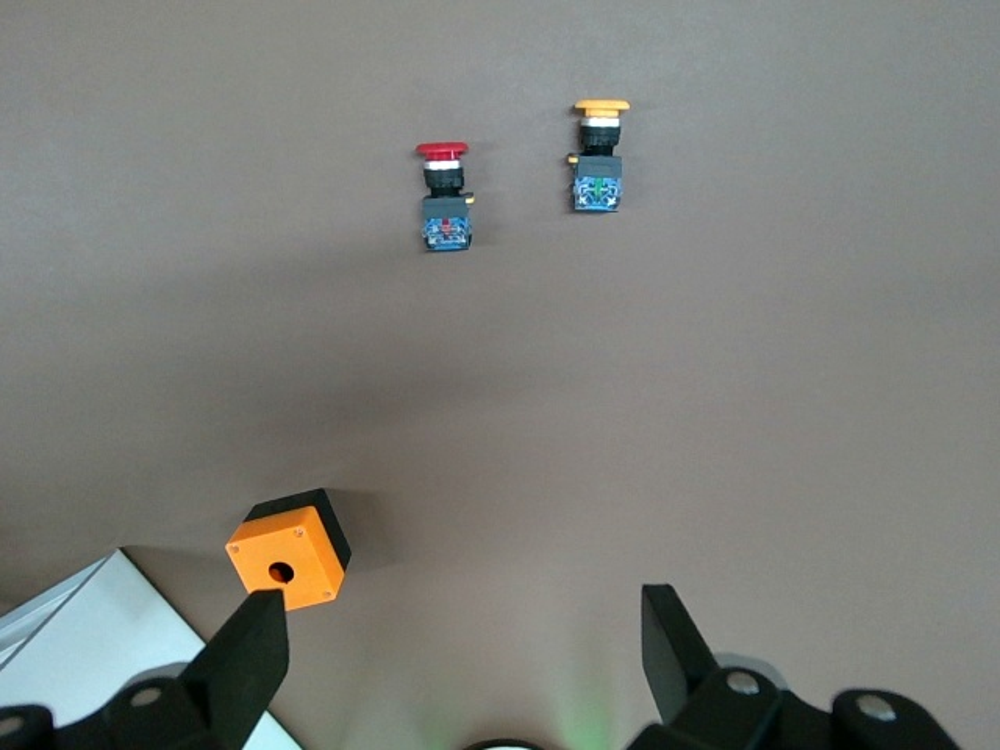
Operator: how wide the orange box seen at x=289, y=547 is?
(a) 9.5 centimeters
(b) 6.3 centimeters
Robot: (a)
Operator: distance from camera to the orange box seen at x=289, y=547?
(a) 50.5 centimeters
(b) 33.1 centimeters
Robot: (a)
